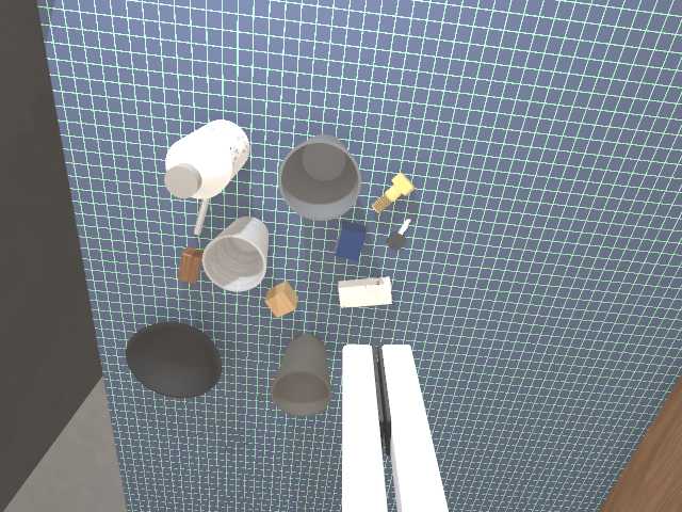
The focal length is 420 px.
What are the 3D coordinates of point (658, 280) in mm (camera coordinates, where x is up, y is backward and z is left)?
(-34, -601, -448)

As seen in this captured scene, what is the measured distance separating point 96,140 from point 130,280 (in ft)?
0.65

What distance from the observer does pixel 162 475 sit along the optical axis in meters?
0.80

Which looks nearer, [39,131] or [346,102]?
[346,102]

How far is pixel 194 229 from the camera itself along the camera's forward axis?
0.57 m

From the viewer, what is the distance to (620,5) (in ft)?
1.49

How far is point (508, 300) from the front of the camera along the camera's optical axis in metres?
0.62

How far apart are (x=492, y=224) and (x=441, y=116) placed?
0.16 metres

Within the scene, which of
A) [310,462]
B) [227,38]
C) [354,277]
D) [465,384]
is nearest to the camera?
[227,38]

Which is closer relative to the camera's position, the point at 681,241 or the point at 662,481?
the point at 681,241

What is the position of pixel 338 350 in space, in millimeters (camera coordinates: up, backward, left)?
(-147, -661, 4)

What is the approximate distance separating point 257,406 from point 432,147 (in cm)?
50.2

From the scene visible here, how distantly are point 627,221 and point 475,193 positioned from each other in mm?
208

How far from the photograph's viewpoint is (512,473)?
78.4 cm

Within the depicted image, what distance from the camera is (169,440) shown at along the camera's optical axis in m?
0.75

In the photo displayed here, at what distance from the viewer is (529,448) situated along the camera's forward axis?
0.76m

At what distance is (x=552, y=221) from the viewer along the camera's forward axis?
56.3cm
